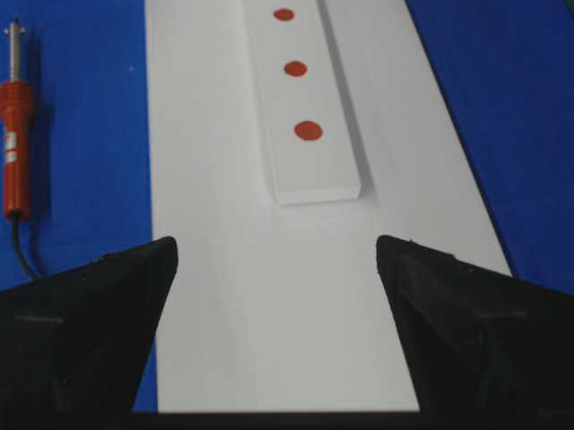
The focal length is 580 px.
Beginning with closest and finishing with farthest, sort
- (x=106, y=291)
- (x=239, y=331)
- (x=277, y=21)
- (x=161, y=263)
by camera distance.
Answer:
(x=106, y=291) < (x=161, y=263) < (x=239, y=331) < (x=277, y=21)

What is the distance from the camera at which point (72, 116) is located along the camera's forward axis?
433 millimetres

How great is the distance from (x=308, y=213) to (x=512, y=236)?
134 millimetres

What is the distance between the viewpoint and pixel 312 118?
1.335 feet

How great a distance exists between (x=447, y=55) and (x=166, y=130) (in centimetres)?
23.3

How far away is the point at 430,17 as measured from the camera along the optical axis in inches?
19.52

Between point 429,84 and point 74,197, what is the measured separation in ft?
0.899

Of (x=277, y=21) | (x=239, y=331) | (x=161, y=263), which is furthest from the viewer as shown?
(x=277, y=21)

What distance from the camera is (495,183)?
40.5cm

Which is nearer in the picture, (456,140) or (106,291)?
(106,291)

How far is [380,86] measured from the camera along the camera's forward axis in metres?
0.447

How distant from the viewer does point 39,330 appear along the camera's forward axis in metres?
0.085

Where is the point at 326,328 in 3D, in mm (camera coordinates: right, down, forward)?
(26, 62, 346)

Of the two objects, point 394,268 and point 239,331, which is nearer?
point 394,268

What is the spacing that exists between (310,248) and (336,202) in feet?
0.129

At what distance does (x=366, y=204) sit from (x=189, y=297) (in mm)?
132

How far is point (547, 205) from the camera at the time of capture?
0.395 meters

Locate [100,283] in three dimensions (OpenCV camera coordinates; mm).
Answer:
(-33, 11, 106)

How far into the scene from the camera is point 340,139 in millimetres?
397

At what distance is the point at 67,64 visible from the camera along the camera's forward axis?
0.460m

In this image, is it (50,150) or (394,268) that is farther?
(50,150)

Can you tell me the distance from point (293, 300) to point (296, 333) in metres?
0.022

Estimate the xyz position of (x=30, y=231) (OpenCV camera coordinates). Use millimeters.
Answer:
(-165, 5, 380)
